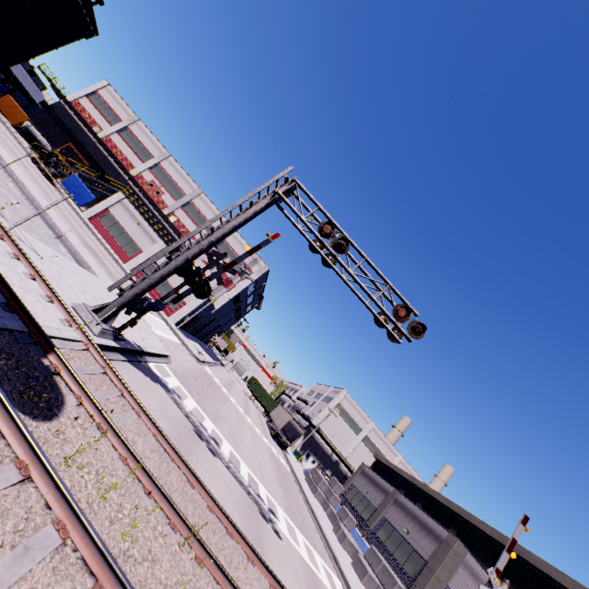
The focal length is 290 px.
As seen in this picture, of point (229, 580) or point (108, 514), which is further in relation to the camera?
point (229, 580)

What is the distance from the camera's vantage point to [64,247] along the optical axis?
16.6 meters

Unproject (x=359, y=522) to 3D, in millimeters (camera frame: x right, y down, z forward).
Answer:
(5725, 20097, 25984)

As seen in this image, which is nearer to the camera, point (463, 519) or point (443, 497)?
point (463, 519)

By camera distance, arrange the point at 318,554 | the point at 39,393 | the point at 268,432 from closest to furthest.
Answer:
the point at 39,393 → the point at 318,554 → the point at 268,432

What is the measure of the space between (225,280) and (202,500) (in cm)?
3729

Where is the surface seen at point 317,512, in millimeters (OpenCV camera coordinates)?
(1836, 17726, 23984)

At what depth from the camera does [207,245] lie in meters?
10.8

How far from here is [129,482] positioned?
546 cm

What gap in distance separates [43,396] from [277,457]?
28.7m

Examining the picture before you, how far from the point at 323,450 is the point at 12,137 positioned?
204ft

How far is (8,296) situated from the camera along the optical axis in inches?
243

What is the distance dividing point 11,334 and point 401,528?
29861 mm

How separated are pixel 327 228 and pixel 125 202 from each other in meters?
33.6

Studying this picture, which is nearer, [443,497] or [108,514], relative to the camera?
[108,514]

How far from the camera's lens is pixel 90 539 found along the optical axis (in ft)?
12.1

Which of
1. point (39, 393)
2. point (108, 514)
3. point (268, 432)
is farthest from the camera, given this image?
point (268, 432)

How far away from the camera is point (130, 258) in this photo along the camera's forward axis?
34.0 meters

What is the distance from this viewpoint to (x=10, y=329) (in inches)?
219

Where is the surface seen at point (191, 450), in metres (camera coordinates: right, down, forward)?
(-3.54, 5.38, 10.16)

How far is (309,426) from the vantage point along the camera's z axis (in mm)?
55469

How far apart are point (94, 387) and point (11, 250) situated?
4.94 meters

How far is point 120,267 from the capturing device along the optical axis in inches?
1176
